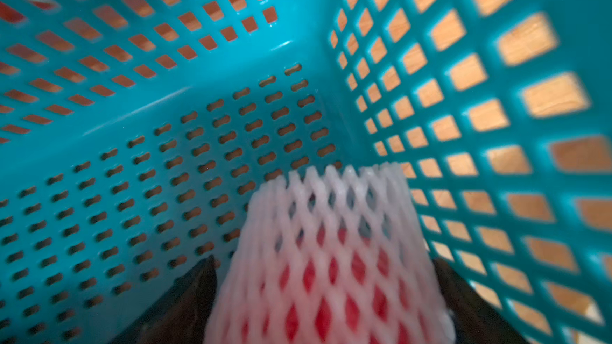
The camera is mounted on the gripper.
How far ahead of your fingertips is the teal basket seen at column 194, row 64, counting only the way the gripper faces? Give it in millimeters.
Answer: 56 millimeters or so.
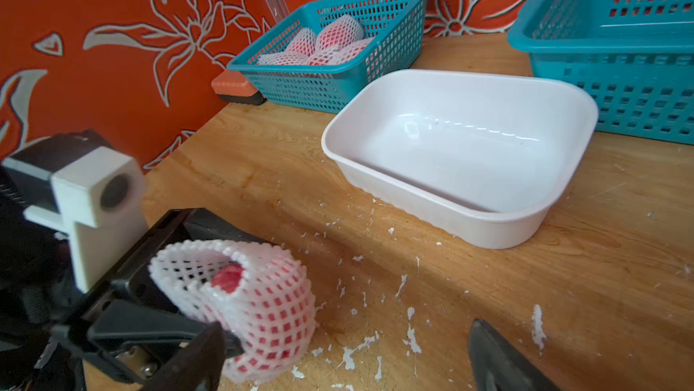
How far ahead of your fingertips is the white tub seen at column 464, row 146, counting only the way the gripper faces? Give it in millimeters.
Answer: 251 millimeters or so.
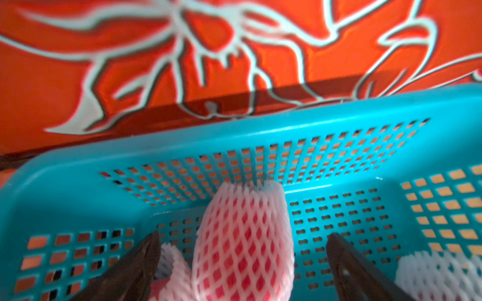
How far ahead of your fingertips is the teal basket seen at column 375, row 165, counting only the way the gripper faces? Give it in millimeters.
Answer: 88 millimeters or so.
